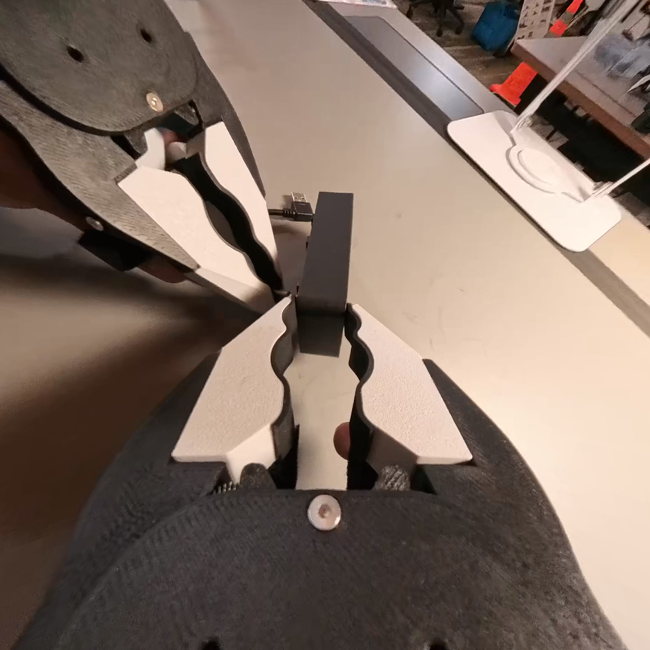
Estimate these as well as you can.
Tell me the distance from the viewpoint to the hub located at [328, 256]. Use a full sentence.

The camera sees the hub located at [328, 256] at a depth of 14.5 centimeters.

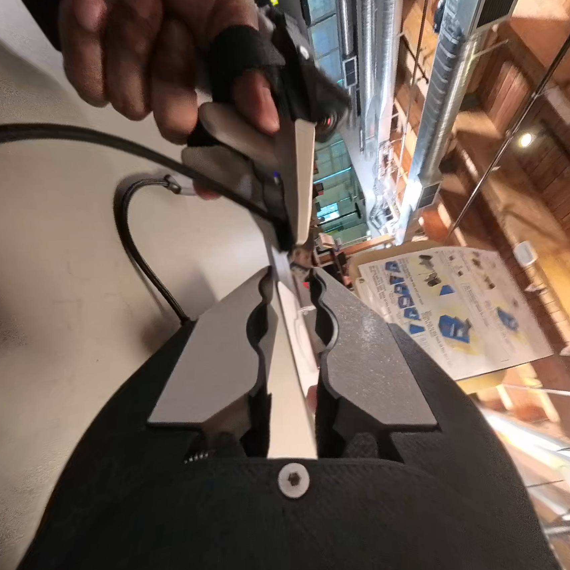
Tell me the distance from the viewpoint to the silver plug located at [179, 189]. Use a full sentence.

The camera sees the silver plug located at [179, 189] at a depth of 24.5 centimeters.

